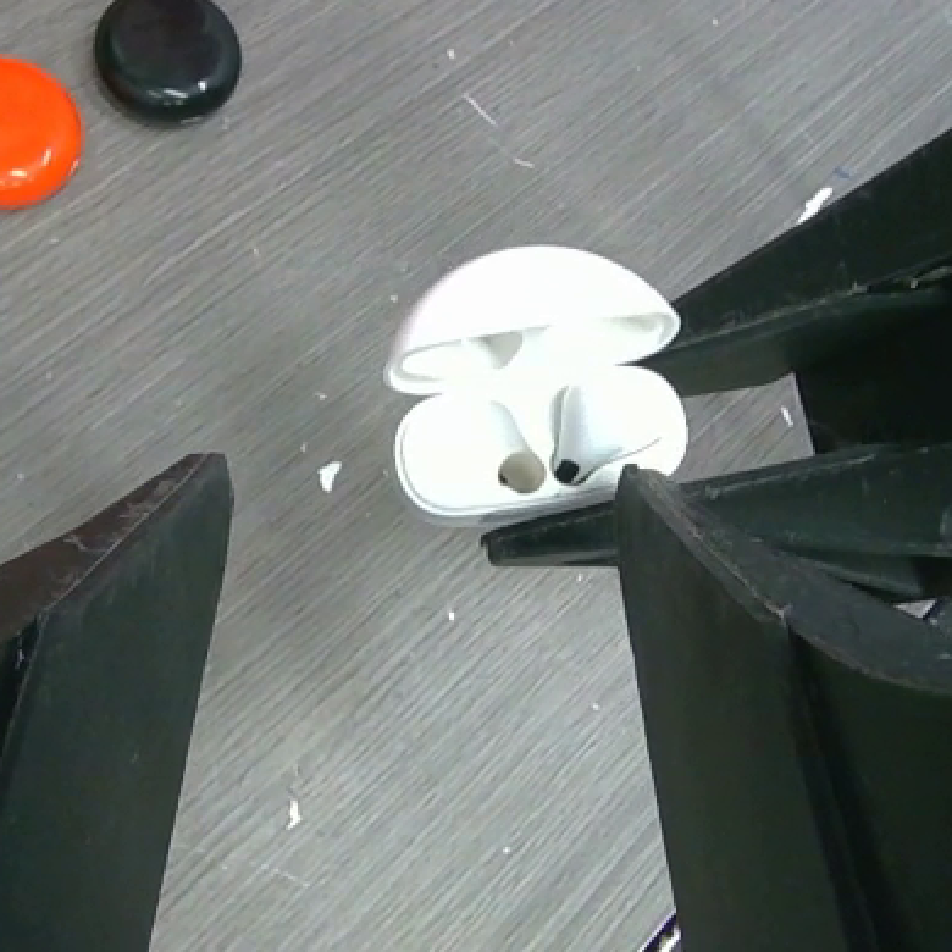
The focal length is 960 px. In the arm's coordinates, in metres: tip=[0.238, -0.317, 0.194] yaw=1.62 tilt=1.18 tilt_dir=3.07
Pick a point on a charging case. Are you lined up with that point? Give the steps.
Charging case: at (516, 347)
Spot straight below the gripper: (413, 481)
Error right in the image: about 0.013 m
Error up in the image: about 0.019 m
Image right, in the arm's axes = (cos(yaw), sin(yaw)) = (cos(1.62), sin(1.62)) = (-0.049, 0.999)
Image up, in the arm's axes = (-sin(yaw), cos(yaw)) = (-0.999, -0.049)
Move = error right * image right + error up * image up = 0.013 * (-0.049, 0.999) + 0.019 * (-0.999, -0.049) = (-0.020, 0.012) m
New position = tip + move = (0.238, -0.317) + (-0.020, 0.012) = (0.218, -0.305) m
Distance to move = sqrt((-0.020)^2 + 0.012^2) = 0.023 m
Lined up (within 0.02 m)? 0.023 >= 0.02, so no
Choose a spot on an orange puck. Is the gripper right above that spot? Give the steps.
Orange puck: at (1, 135)
Spot straight below the gripper: (413, 481)
Error right in the image: about -0.095 m
Error up in the image: about 0.126 m
Image right, in the arm's axes = (cos(yaw), sin(yaw)) = (cos(1.62), sin(1.62)) = (-0.049, 0.999)
Image up, in the arm's axes = (-sin(yaw), cos(yaw)) = (-0.999, -0.049)
Move = error right * image right + error up * image up = -0.095 * (-0.049, 0.999) + 0.126 * (-0.999, -0.049) = (-0.121, -0.101) m
New position = tip + move = (0.238, -0.317) + (-0.121, -0.101) = (0.117, -0.418) m
Distance to move = sqrt((-0.121)^2 + (-0.101)^2) = 0.158 m
Lined up (within 0.02 m)? 0.158 >= 0.02, so no
